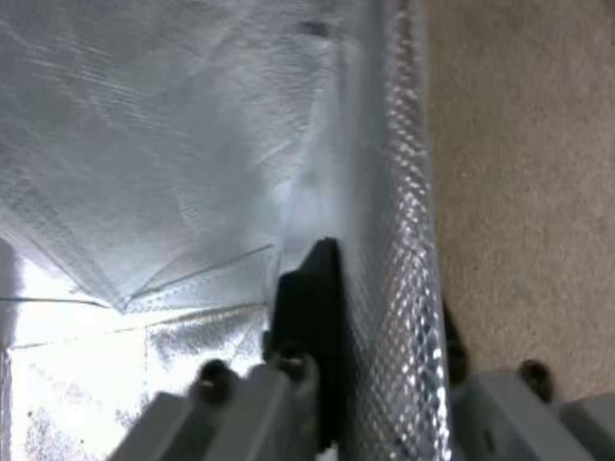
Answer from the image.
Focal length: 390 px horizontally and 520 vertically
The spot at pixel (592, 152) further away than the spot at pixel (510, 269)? Yes.
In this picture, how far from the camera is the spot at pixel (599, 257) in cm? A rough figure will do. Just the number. 37
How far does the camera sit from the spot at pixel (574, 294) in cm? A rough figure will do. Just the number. 36
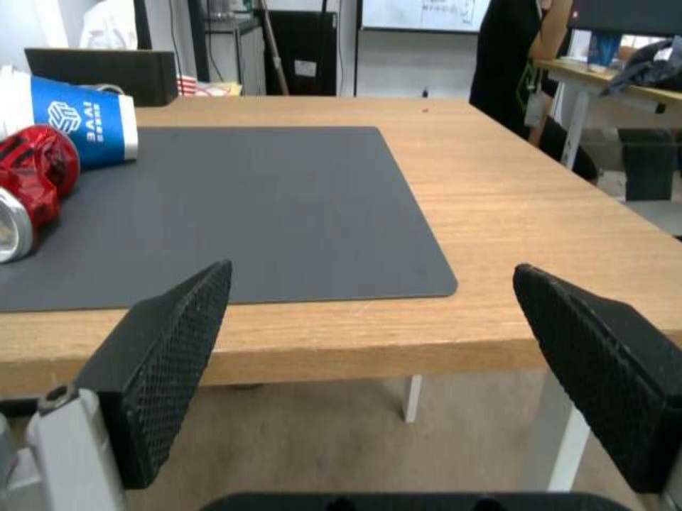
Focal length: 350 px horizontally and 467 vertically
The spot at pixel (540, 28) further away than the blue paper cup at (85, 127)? Yes.
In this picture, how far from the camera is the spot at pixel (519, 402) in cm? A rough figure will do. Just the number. 112
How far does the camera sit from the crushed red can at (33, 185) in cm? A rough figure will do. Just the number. 28
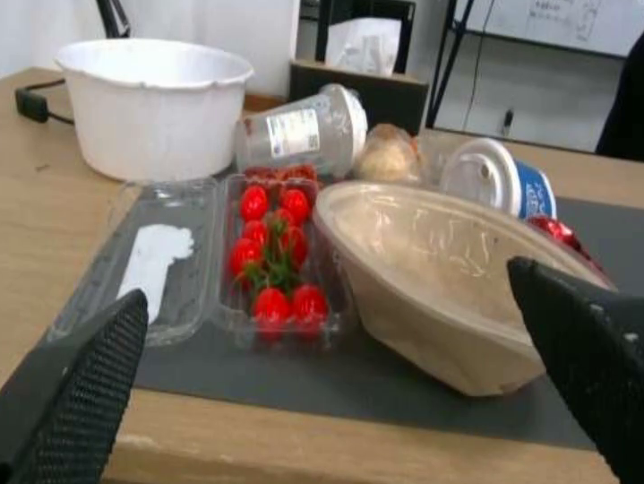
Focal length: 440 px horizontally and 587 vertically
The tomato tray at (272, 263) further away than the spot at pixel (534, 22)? No.
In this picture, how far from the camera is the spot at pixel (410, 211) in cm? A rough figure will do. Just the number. 36
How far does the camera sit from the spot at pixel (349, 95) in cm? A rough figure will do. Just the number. 52
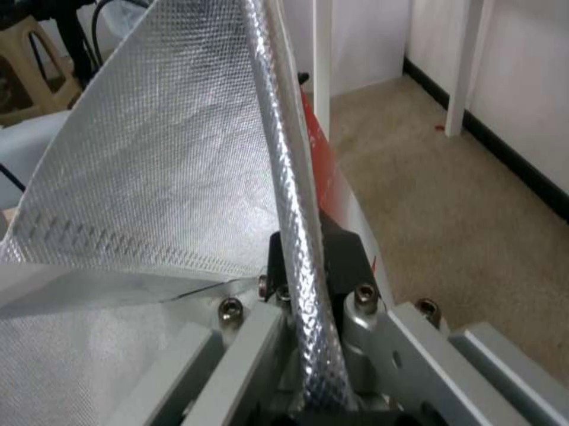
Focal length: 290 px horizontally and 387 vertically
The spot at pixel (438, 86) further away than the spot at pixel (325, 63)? Yes.
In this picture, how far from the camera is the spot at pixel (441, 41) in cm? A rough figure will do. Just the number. 118
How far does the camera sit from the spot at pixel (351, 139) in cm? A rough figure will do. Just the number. 120
